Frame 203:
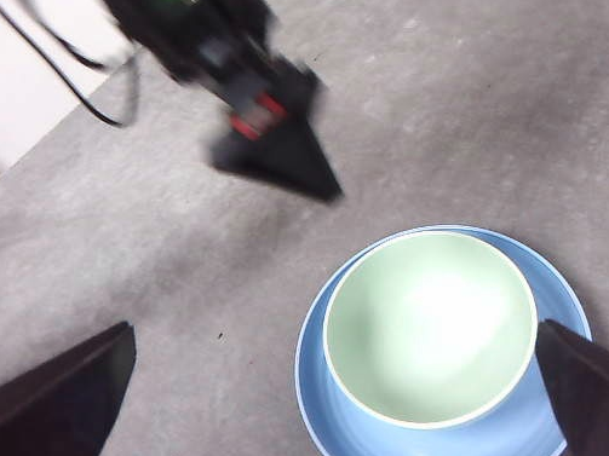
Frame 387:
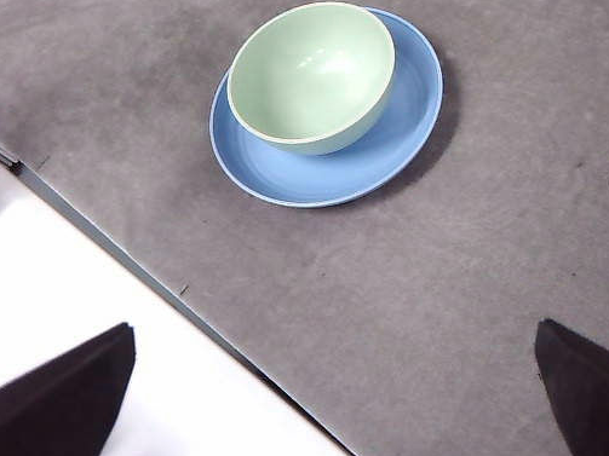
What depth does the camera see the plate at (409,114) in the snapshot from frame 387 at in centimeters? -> 43.7
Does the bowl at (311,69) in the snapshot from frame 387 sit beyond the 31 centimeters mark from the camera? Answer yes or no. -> Yes
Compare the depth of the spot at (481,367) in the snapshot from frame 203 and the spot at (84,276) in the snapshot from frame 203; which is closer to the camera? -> spot at (481,367) in the snapshot from frame 203
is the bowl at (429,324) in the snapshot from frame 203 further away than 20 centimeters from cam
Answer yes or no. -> Yes
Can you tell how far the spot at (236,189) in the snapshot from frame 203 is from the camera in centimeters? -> 57.3
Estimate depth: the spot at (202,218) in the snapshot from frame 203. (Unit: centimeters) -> 56.5
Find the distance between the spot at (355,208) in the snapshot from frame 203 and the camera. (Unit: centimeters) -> 49.8
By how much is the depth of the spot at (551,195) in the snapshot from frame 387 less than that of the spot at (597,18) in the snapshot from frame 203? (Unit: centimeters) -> 15.3
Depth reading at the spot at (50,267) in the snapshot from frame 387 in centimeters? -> 48.2
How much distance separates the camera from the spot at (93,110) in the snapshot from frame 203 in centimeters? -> 77.5
